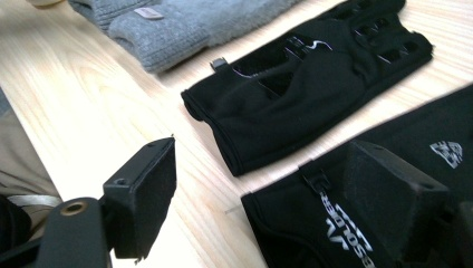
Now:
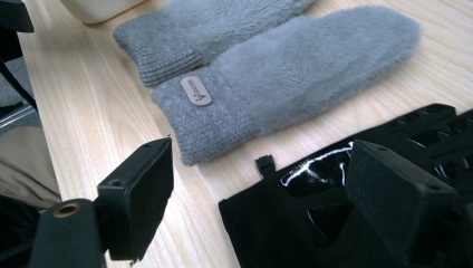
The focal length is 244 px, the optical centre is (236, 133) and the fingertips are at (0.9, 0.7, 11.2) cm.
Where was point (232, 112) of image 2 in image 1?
[182, 20]
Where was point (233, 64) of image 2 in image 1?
out of view
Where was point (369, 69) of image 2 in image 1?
out of view
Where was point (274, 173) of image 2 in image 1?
[226, 65]
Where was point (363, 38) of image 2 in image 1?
out of view
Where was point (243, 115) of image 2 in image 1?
[192, 23]
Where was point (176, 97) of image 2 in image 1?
[131, 17]
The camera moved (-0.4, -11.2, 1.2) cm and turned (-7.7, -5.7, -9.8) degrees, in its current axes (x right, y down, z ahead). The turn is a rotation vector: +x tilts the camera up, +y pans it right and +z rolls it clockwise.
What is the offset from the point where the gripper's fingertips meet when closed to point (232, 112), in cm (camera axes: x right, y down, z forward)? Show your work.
Same point in image 1: (182, 20)
Lens distortion: small
Corrected for the turn = (182, 20) rotated by (7.7, 5.7, 9.8) degrees = (228, -27)
Parallax in y = -27 − 112 = -139 px
Pixels from centre = -27 − 133 = -160 px
Depth = (focal length × move down − pixels from centre × move ahead) / parallax = (244 × (-11.2) − (-160) × 1.2) / (-139) = (-2732.8 − (-192)) / (-139) = -2540.8 / (-139) = 18.3 cm
Right of the camera = (x − centre x) × depth / focal length = (232 − 236) × 18.3 / 244 = -0.3 cm
Down from the camera = (y − centre y) × depth / focal length = (112 − 133) × 18.3 / 244 = -1.6 cm
From the fingertips = (right, down, depth) − fingertips = (-0.3, -1.6, 18.3) − (0.9, 0.7, 11.2) = (-1.2, -2.3, 7.1) cm
Would the fingertips close on that exact spot? no
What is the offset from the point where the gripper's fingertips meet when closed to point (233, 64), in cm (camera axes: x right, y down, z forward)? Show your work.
Same point in image 1: out of view, so can't triangulate
Depth ≈ 20.6 cm
Right of the camera = (x − centre x) × depth / focal length = (233 − 236) × 20.6 / 244 = -0.3 cm
Down from the camera = (y − centre y) × depth / focal length = (64 − 133) × 20.6 / 244 = -5.8 cm
From the fingertips = (right, down, depth) − fingertips = (-0.3, -5.8, 20.6) − (0.9, 0.7, 11.2) = (-1.2, -6.5, 9.4) cm
Would the fingertips close on that exact spot? no
